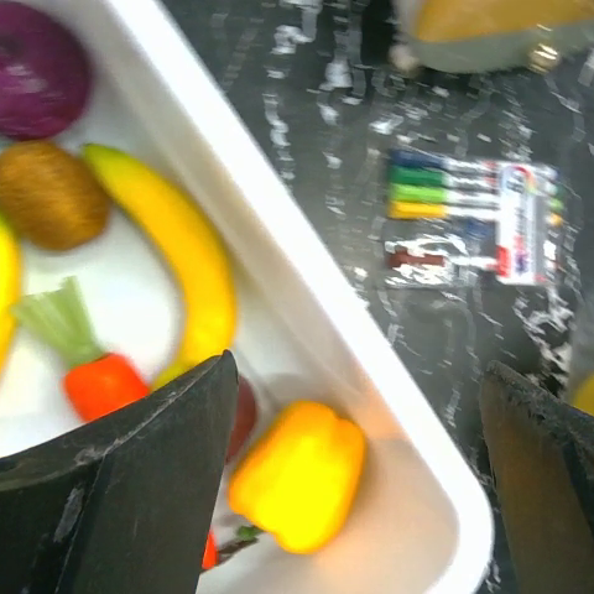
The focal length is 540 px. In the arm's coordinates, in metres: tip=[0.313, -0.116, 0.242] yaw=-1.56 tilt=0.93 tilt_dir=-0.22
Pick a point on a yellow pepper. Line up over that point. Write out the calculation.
Yellow pepper: pixel (298, 477)
Spot straight below the gripper: (269, 336)
Gap right in the picture ≈ 0.012 m
Gap up in the picture ≈ -0.079 m
Picture right, in the arm's axes = (cos(yaw), sin(yaw)) = (cos(-1.56), sin(-1.56)) = (0.011, -1.000)
Picture up, in the arm's axes = (-sin(yaw), cos(yaw)) = (1.000, 0.011)
Move = gap right × picture right + gap up × picture up = 0.012 × (0.011, -1.000) + (-0.079) × (1.000, 0.011) = (-0.079, -0.013) m
Target = tip + move = (0.313, -0.116) + (-0.079, -0.013) = (0.234, -0.129) m
Length of the move = √((-0.079)² + (-0.013)²) = 0.080 m
Already lined up (within 0.02 m)? 0.080 ≥ 0.02, so no
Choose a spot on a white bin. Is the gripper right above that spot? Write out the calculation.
White bin: pixel (269, 235)
Spot straight below the gripper: (269, 336)
Gap right in the picture ≈ -0.014 m
Gap up in the picture ≈ 0.049 m
Picture right, in the arm's axes = (cos(yaw), sin(yaw)) = (cos(-1.56), sin(-1.56)) = (0.011, -1.000)
Picture up, in the arm's axes = (-sin(yaw), cos(yaw)) = (1.000, 0.011)
Move = gap right × picture right + gap up × picture up = -0.014 × (0.011, -1.000) + 0.049 × (1.000, 0.011) = (0.049, 0.015) m
Target = tip + move = (0.313, -0.116) + (0.049, 0.015) = (0.362, -0.101) m
Length of the move = √(0.049² + 0.015²) = 0.051 m
Lined up (within 0.02 m)? 0.051 ≥ 0.02, so no
